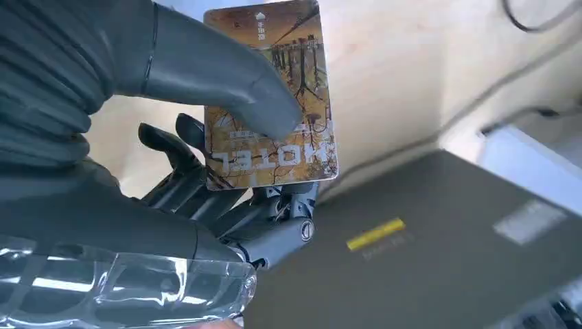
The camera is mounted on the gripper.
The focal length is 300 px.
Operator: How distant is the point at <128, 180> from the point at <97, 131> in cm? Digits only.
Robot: 7.4
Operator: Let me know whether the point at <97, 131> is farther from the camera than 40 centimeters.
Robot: No.
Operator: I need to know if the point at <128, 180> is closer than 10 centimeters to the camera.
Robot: No.
